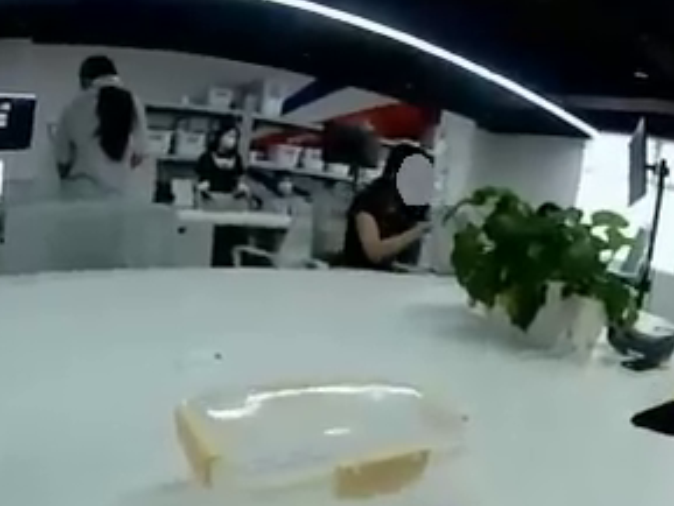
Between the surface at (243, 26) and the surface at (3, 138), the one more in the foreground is the surface at (3, 138).
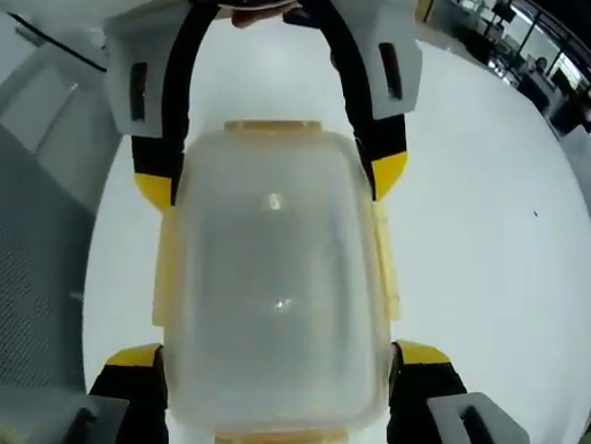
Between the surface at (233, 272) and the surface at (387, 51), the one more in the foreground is the surface at (387, 51).
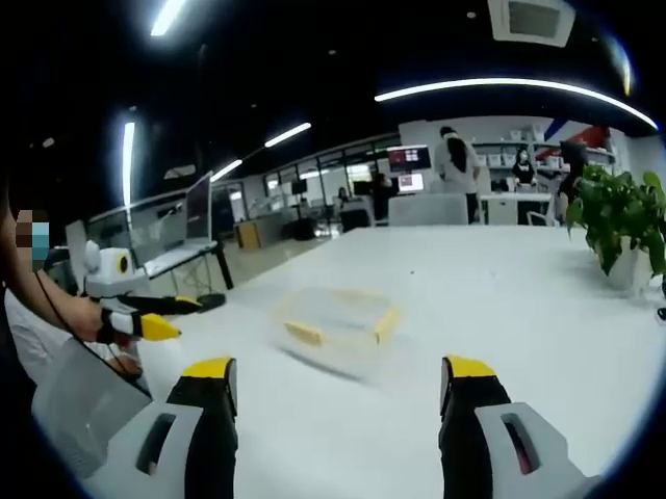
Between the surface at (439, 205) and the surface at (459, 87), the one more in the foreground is the surface at (439, 205).
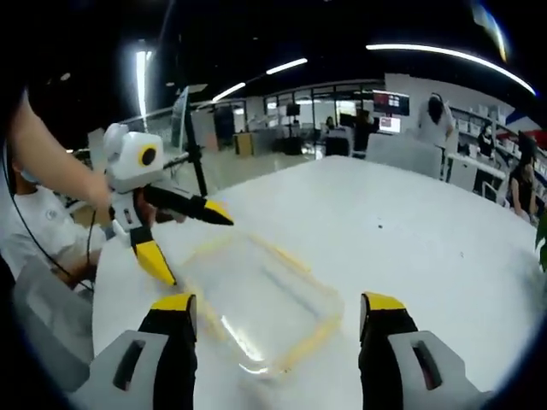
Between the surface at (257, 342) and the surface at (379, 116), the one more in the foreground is the surface at (257, 342).
